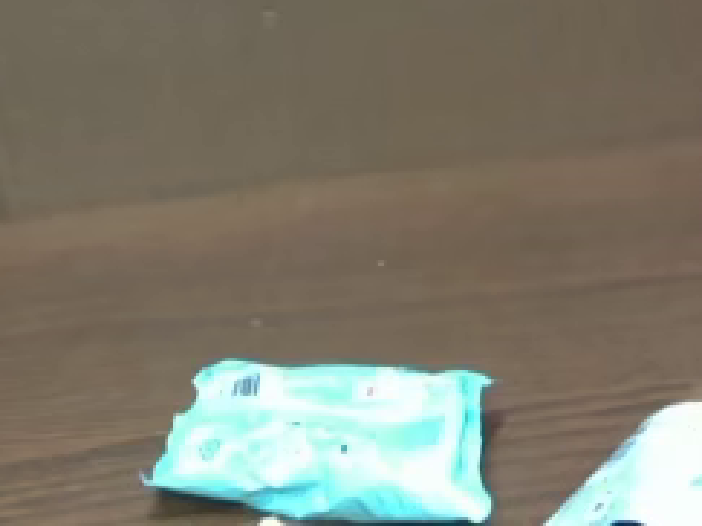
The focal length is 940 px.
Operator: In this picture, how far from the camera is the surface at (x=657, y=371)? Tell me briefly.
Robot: The surface at (x=657, y=371) lies at roughly 17.2 in from the camera.
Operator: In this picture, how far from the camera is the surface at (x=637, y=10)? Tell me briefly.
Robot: The surface at (x=637, y=10) lies at roughly 24.9 in from the camera.
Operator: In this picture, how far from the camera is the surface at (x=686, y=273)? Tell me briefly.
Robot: The surface at (x=686, y=273) lies at roughly 19.9 in from the camera.
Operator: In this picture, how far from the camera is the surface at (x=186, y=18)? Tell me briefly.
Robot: The surface at (x=186, y=18) lies at roughly 23.4 in from the camera.
